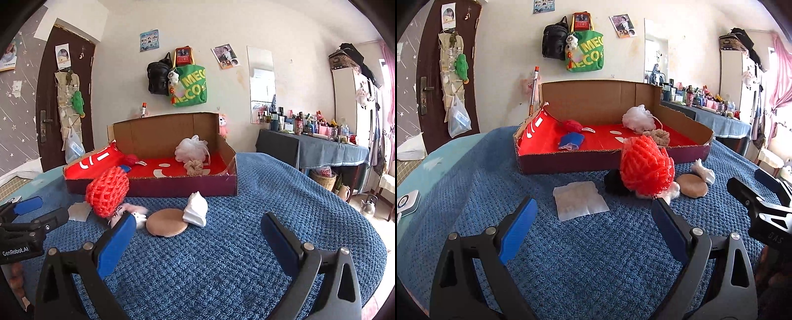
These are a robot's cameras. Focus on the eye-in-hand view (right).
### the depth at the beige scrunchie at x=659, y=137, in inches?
12.8 inches.

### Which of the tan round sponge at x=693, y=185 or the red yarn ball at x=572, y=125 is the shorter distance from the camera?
The tan round sponge.

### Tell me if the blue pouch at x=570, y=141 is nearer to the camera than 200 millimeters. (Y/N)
N.

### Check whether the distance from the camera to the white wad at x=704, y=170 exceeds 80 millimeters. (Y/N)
Y.

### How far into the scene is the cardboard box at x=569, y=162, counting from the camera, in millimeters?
210 millimeters.

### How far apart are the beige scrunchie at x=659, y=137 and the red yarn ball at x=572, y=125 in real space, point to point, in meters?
0.212 meters.

